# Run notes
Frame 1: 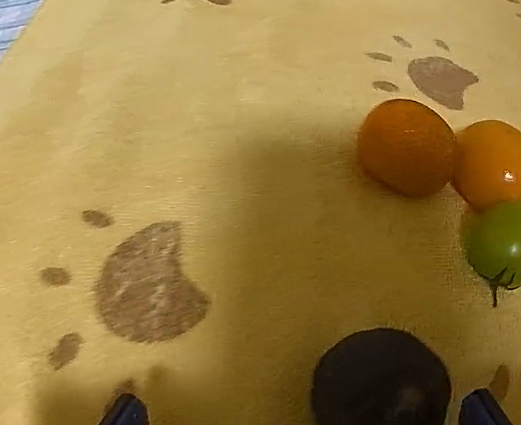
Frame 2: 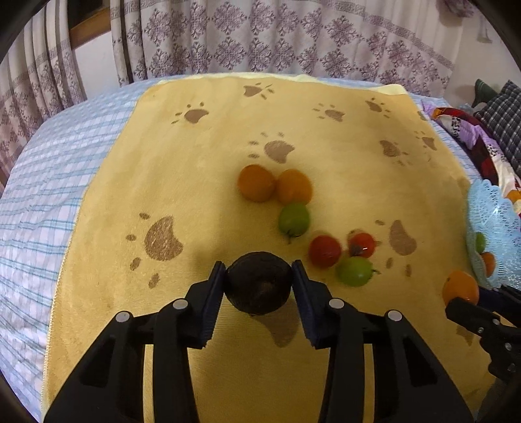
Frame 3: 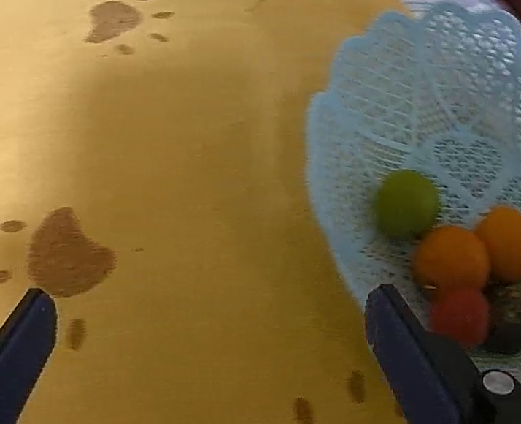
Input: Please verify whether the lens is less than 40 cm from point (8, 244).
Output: yep
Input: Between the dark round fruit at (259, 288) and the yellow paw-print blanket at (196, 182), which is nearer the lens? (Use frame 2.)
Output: the dark round fruit
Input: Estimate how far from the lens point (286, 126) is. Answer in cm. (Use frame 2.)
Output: 27.5 cm
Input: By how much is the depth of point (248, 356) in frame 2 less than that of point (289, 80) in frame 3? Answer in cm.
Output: 13.7 cm
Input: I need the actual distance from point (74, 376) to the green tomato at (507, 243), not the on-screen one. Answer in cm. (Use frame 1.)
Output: 14.1 cm
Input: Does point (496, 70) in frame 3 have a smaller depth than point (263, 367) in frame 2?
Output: nope
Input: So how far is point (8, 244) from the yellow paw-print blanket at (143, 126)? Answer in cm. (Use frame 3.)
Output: 9.3 cm
